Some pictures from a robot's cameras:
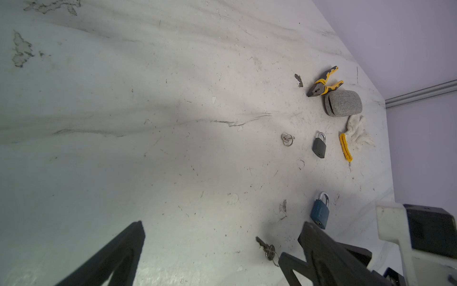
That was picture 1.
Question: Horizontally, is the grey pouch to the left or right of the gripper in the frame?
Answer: right

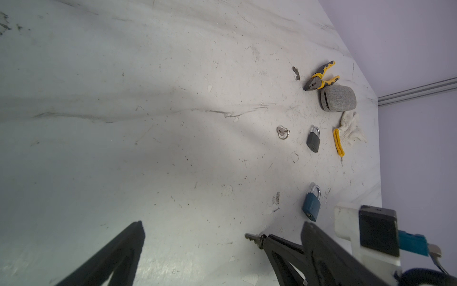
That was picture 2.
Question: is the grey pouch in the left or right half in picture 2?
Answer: right

